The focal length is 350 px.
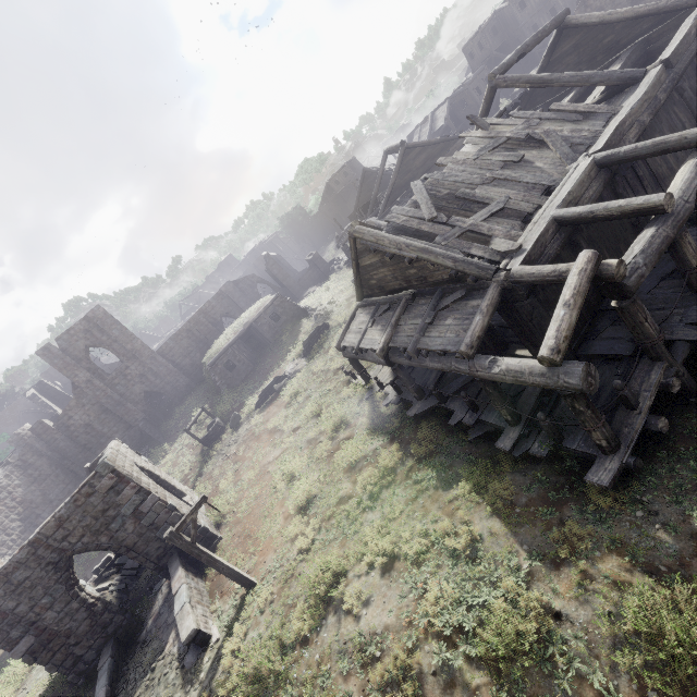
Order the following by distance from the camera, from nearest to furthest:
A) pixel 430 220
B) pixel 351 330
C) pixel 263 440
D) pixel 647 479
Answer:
pixel 647 479, pixel 430 220, pixel 351 330, pixel 263 440

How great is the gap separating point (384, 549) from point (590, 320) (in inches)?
334

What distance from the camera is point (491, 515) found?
8180 millimetres

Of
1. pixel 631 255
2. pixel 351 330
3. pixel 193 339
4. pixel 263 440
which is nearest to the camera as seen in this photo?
pixel 631 255

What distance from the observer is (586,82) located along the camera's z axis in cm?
1234

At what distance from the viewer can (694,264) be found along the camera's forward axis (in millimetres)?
7926

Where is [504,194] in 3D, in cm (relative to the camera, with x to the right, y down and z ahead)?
(487, -480, 1086)

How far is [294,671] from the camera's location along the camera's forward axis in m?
7.79

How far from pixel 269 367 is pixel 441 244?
19.2 meters

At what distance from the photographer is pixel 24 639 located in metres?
11.7

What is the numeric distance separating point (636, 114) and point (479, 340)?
8786mm

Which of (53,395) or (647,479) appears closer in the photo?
(647,479)

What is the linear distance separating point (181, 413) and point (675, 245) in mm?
32489

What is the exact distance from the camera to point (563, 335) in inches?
267

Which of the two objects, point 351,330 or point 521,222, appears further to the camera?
point 351,330

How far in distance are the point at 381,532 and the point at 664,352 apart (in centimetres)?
813

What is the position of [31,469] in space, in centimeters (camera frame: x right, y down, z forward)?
(-2390, 914, 2623)

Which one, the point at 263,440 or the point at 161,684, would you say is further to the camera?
the point at 263,440

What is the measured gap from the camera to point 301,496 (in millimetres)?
13492

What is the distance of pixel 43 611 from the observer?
12.0 meters

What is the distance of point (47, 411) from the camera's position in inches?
1334

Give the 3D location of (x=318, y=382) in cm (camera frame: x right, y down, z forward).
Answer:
(-182, 208, 2114)

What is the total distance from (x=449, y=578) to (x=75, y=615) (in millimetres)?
13680
